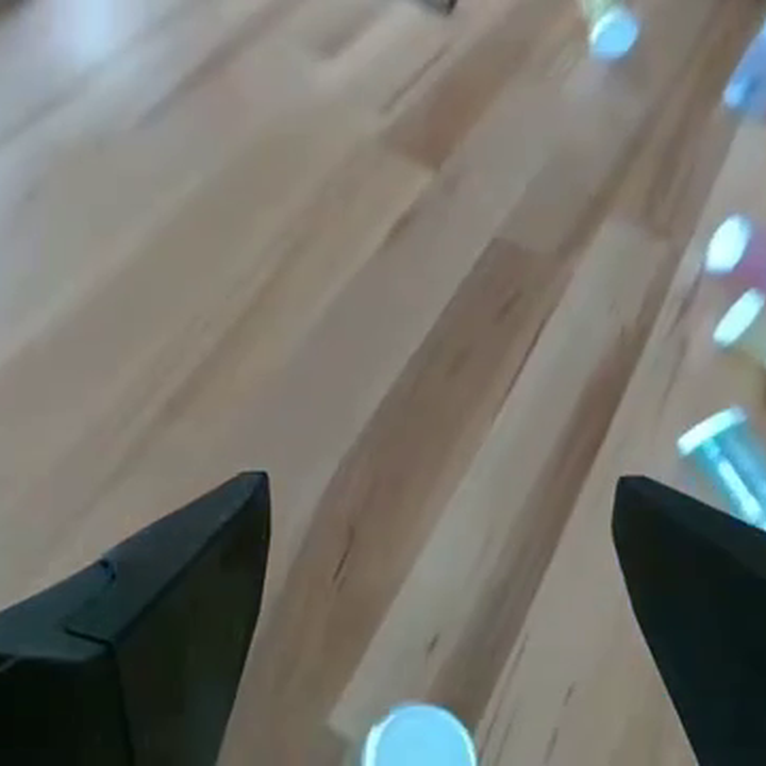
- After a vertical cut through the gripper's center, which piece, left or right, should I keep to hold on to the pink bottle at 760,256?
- Right
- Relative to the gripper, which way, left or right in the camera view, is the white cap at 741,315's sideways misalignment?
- Right
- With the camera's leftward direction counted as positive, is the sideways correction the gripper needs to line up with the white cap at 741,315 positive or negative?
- Negative
